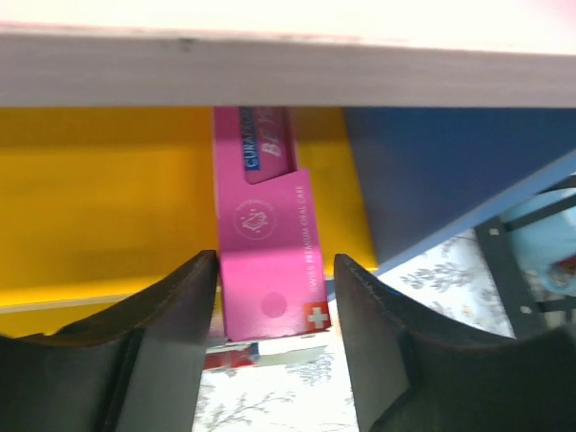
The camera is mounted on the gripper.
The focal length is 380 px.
- What depth does the camera see the pink box at (266, 259) at?
- approximately 0.131 m
- which is nearer, pixel (147, 238) or pixel (234, 384)
- pixel (147, 238)
- Any idea how far pixel (147, 238) is from the pink box at (266, 259)?
- approximately 0.058 m
- the depth at pixel (392, 100)?
- approximately 0.054 m
- Tell me how far into the scene pixel (178, 144) sits, measured from the camera.
- approximately 0.175 m
